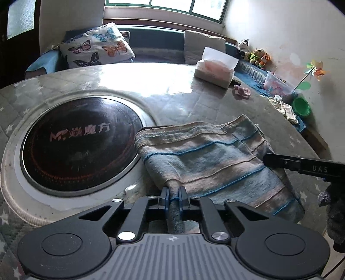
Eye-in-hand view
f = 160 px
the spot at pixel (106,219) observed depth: 71 mm
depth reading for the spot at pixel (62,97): 294 mm
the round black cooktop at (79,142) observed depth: 226 mm
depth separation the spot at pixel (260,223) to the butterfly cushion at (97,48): 1010 mm
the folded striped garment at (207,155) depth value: 210 mm
